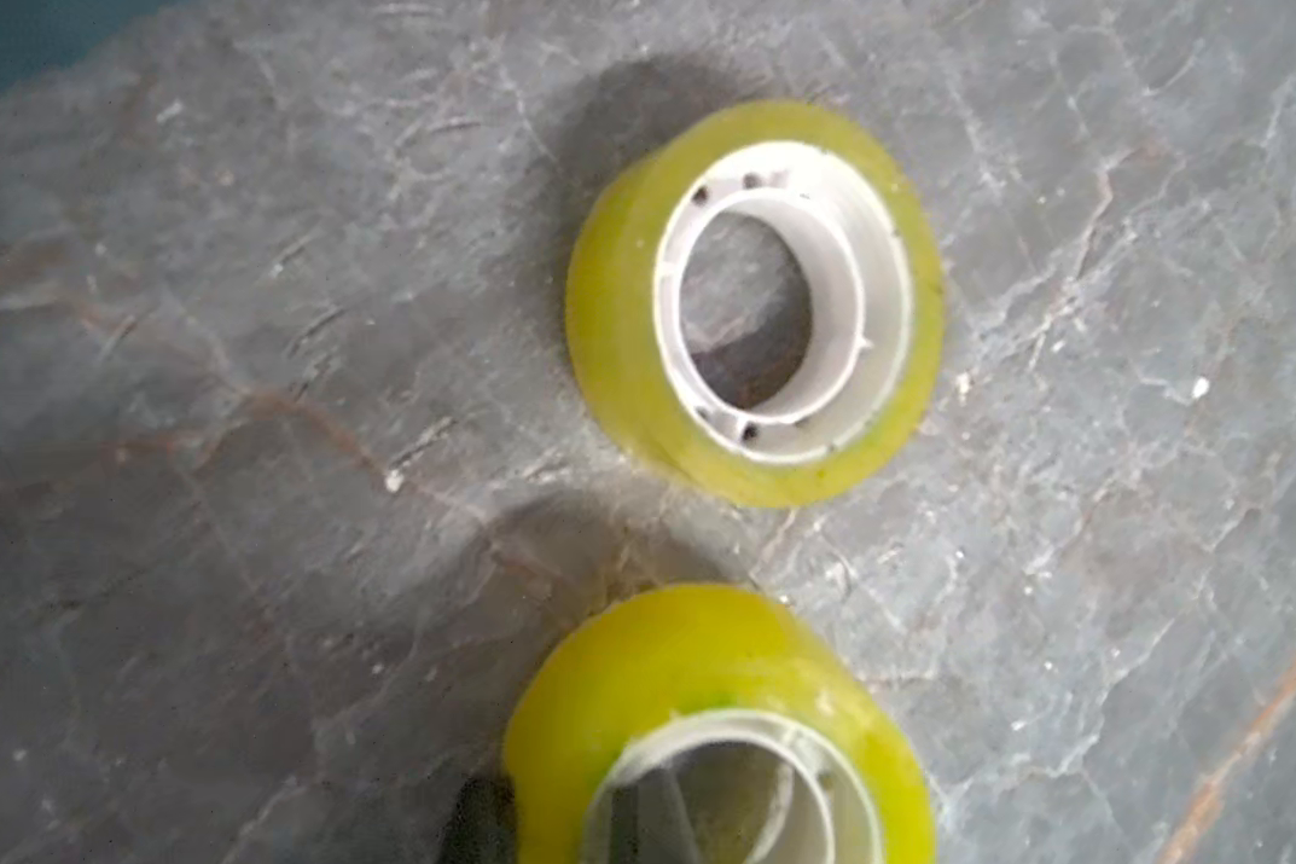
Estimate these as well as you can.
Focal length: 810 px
Operator: Let's figure out how wide the tape roll near [780, 162] is. (in mm) Reply in plain English.
Robot: I'd put it at 47 mm.
Operator: What is the depth value of the tape roll near [780, 162]? (in mm) Reply in plain English.
Robot: It's roughly 98 mm from the lens.
